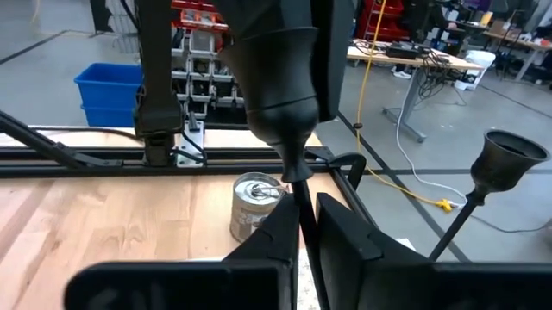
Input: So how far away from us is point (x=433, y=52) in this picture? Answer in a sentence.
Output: Point (x=433, y=52) appears at a camera distance of 2.55 m.
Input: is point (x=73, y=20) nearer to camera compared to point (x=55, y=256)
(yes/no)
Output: no
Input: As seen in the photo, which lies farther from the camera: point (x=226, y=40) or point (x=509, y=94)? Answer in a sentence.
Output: In this photo, of point (x=226, y=40) and point (x=509, y=94), the more distant one is point (x=509, y=94).
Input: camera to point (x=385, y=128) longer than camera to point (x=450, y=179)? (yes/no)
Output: yes
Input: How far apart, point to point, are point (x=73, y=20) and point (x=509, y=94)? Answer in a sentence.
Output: The direct distance between point (x=73, y=20) and point (x=509, y=94) works out to 7.06 m.
